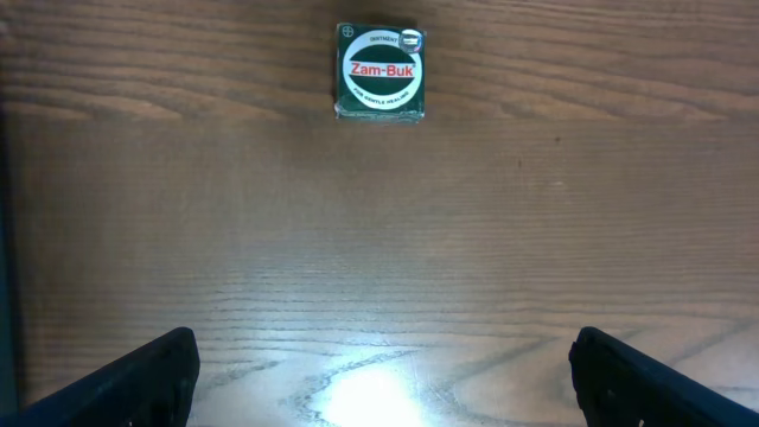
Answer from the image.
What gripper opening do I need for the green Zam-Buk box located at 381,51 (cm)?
6.1 cm

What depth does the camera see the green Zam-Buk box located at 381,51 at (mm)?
270 mm

